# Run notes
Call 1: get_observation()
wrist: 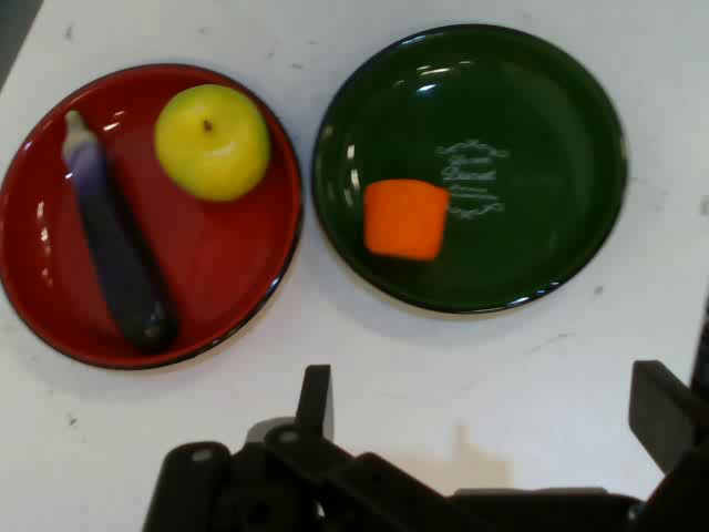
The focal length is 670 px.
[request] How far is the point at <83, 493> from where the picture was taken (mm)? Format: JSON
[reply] {"result_mm": 483}
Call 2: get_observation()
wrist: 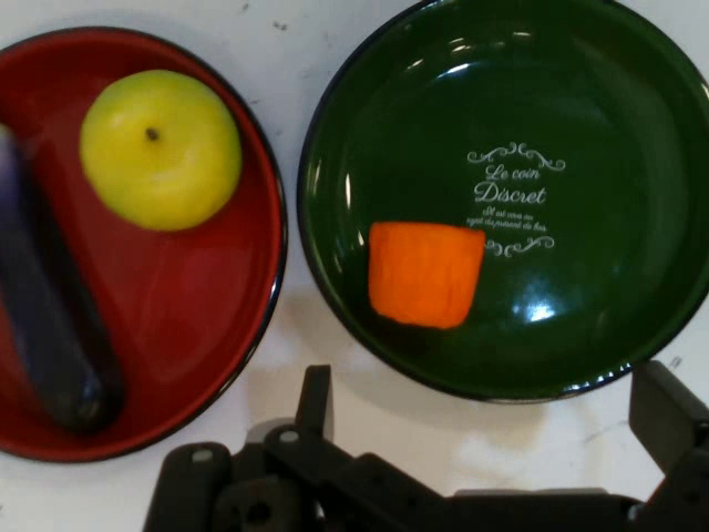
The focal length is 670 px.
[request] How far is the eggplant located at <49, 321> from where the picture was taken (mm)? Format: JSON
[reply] {"result_mm": 366}
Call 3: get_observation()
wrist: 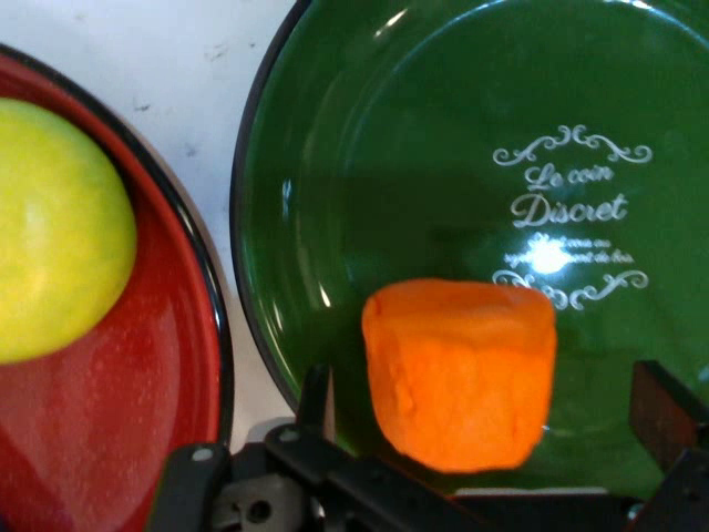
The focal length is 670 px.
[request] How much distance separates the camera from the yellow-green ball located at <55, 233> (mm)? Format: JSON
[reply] {"result_mm": 197}
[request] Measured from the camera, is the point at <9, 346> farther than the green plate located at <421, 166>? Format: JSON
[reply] {"result": false}
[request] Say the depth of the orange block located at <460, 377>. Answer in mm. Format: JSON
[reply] {"result_mm": 191}
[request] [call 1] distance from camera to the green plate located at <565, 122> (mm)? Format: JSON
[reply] {"result_mm": 507}
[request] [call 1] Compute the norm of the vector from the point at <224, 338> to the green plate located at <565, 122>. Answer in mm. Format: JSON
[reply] {"result_mm": 298}
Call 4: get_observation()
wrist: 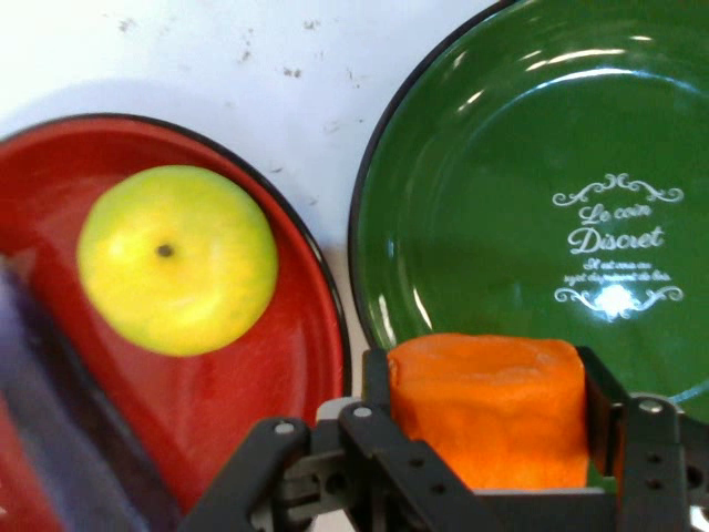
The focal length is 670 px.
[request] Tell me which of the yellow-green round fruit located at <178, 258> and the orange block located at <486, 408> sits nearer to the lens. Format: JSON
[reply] {"result": "orange block"}
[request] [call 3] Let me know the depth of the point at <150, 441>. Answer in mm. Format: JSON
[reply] {"result_mm": 259}
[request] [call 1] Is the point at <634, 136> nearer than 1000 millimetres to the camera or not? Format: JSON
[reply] {"result": true}
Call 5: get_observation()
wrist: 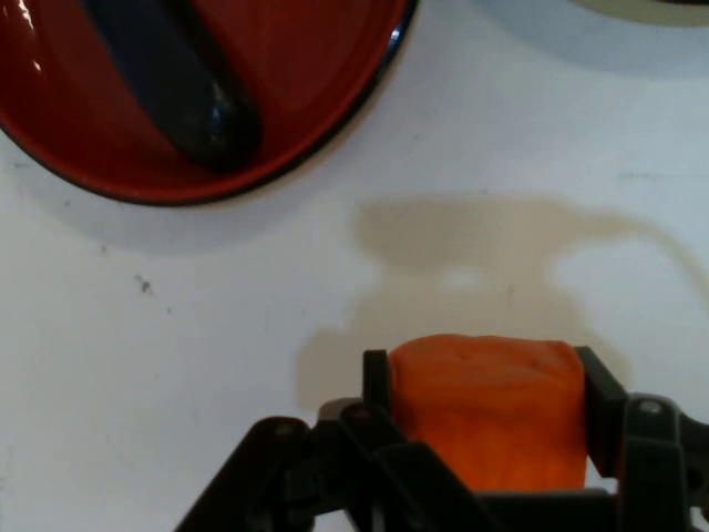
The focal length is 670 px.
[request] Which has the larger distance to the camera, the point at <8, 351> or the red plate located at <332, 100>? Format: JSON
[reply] {"result": "point at <8, 351>"}
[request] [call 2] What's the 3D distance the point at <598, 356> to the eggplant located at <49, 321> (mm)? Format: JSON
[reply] {"result_mm": 294}
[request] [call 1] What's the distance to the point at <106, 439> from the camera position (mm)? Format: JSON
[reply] {"result_mm": 492}
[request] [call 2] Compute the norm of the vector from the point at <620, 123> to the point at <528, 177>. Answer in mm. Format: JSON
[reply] {"result_mm": 58}
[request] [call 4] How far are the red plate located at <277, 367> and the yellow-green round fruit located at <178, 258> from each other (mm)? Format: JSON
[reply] {"result_mm": 87}
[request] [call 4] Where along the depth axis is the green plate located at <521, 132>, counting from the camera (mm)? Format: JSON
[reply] {"result_mm": 310}
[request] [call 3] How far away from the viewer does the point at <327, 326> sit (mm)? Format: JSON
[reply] {"result_mm": 245}
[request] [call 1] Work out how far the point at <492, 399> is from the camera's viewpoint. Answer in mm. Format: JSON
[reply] {"result_mm": 462}
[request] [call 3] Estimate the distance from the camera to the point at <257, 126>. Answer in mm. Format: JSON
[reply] {"result_mm": 227}
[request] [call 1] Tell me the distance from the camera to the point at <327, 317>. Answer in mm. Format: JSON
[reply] {"result_mm": 494}
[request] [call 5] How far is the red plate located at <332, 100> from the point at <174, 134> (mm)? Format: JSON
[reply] {"result_mm": 70}
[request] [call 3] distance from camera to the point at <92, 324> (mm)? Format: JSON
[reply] {"result_mm": 223}
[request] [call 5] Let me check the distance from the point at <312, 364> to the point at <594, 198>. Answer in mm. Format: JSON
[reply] {"result_mm": 147}
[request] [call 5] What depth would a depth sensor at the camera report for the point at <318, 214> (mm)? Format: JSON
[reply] {"result_mm": 315}
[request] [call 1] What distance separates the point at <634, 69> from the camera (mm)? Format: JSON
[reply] {"result_mm": 517}
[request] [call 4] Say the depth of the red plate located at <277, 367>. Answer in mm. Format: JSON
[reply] {"result_mm": 331}
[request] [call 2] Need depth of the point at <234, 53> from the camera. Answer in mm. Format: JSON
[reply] {"result_mm": 415}
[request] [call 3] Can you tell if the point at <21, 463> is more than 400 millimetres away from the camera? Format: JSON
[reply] {"result": false}
